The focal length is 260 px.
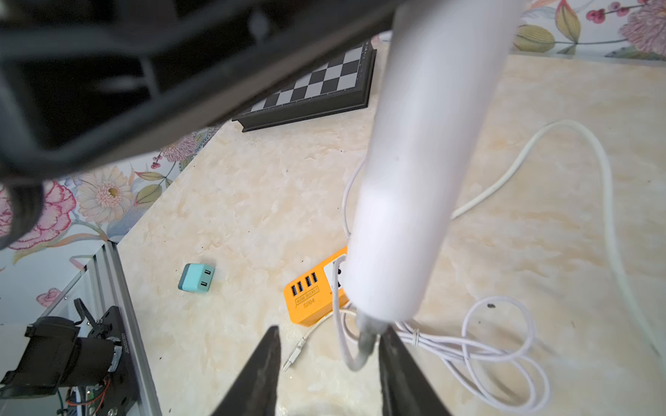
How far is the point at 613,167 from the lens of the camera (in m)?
0.273

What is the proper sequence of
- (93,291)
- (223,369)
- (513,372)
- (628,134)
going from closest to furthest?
(513,372) → (628,134) → (223,369) → (93,291)

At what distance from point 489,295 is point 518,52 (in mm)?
366

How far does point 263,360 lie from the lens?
8.0 cm

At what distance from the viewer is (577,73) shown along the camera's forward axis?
0.334 metres

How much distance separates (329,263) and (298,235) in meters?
0.097

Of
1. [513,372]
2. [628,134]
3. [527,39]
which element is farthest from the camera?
[527,39]

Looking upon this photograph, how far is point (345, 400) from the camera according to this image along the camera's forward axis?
28.0 centimetres

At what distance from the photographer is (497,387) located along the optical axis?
9.36 inches

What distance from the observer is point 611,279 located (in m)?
0.238

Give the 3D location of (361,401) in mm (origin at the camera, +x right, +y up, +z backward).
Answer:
(29, -189, -274)

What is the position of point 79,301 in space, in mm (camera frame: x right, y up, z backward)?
(-476, -163, -474)

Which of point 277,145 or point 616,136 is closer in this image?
point 616,136

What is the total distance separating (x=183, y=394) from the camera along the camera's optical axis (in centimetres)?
36.2

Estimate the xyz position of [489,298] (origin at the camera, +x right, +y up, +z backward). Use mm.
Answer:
(159, -85, -264)

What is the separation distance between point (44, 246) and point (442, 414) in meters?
0.843

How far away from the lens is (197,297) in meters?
0.432

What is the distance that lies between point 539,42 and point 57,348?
0.821m

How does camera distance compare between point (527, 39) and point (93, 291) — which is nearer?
point (527, 39)

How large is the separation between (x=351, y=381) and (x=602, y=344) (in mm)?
227

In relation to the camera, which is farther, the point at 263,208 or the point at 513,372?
the point at 263,208

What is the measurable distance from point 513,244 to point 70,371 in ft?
2.030

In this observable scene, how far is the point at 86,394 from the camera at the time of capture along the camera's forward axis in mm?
421
